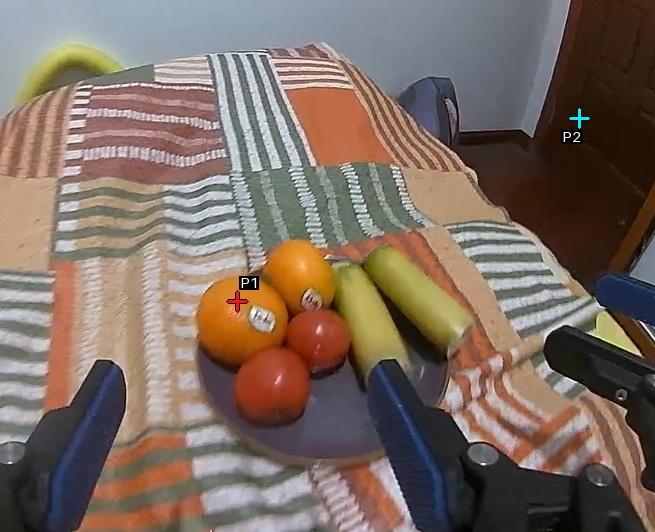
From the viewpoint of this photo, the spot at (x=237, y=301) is 29.2 centimetres away.
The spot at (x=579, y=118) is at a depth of 177.7 centimetres.
